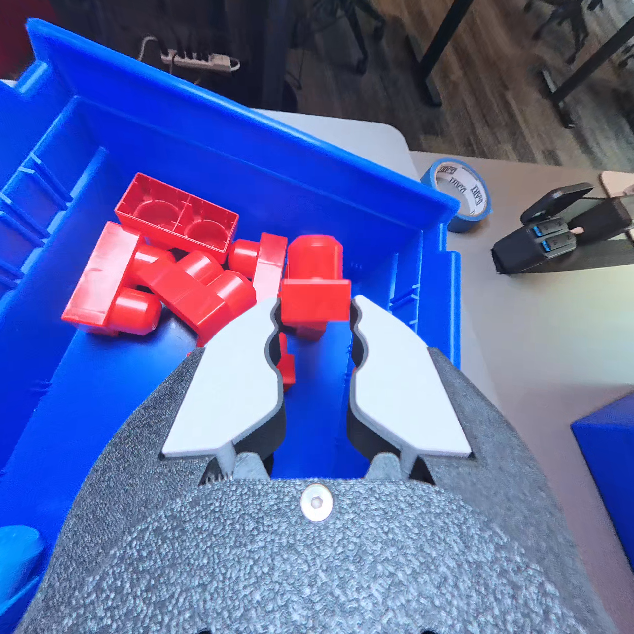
Input: Report the point-to-point distance between the spot at pixel 546,157 and the spot at pixel 432,332. (in millimeters) Digits only.
Output: 2543
Input: Range to the spot at pixel 546,157? (in millimeters) Digits only.
Output: 1839
Input: Can you tell how far the spot at pixel 432,332 is from the camera? (in millimeters) Digits only.
Output: 138
Input: Estimate the distance between the camera and the spot at pixel 443,366. (in millimeters) Digits only.
Output: 86
Input: Estimate how far from the lens the spot at pixel 292,117 is. (in millimeters) Digits only.
Output: 275
